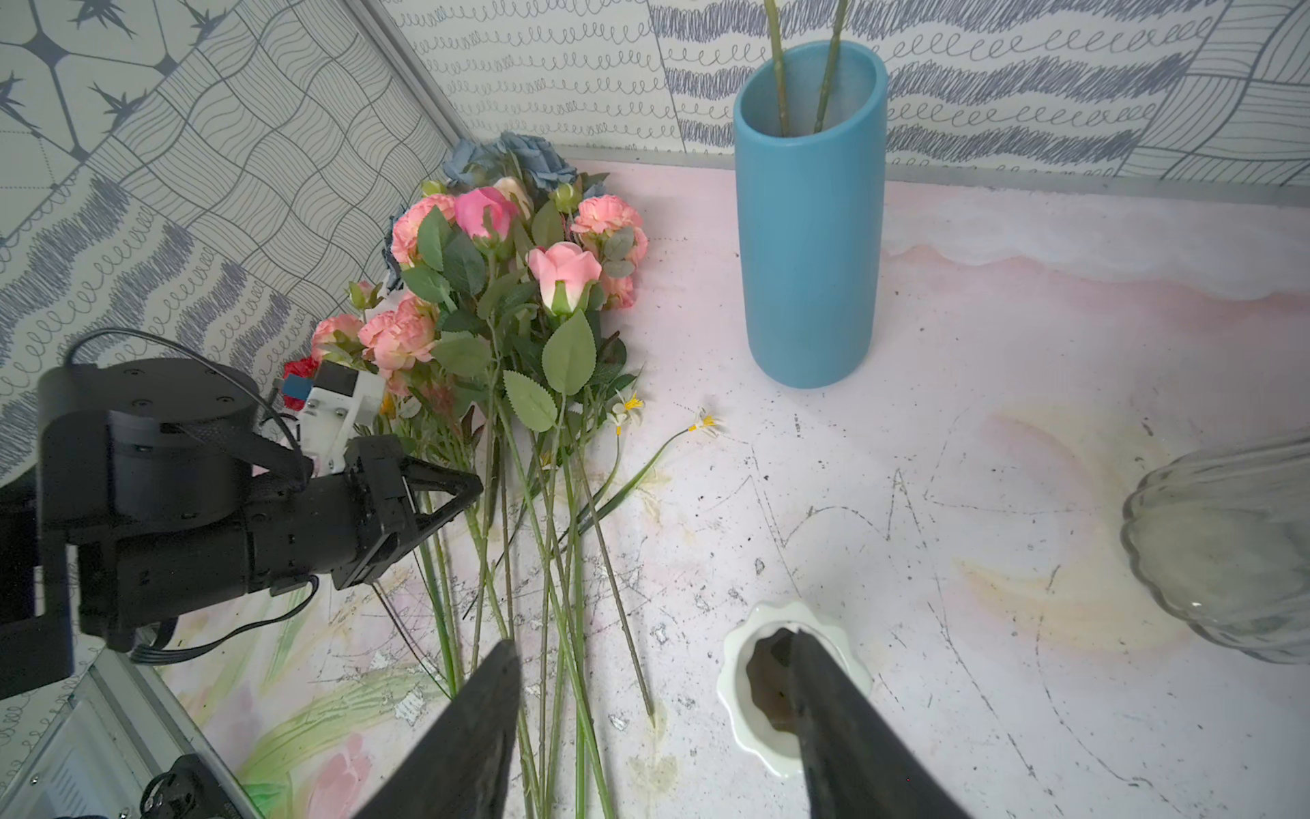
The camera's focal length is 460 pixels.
Suppose the pink flowers at (564, 274) is pushed on its right side, camera view. Does it slide toward the blue vase at (806, 213)?
[A] no
[B] yes
Answer: A
Would moving the gripper leftward in the image take it from the blue vase at (806, 213) toward the pink flowers at (564, 274)?
[A] no
[B] yes
Answer: B
If someone wrongly assumed the blue vase at (806, 213) and the pink flowers at (564, 274) were equally far from the camera, would they underestimate or overestimate how big the blue vase at (806, 213) is compared with the pink flowers at (564, 274)?
[A] underestimate
[B] overestimate
Answer: B
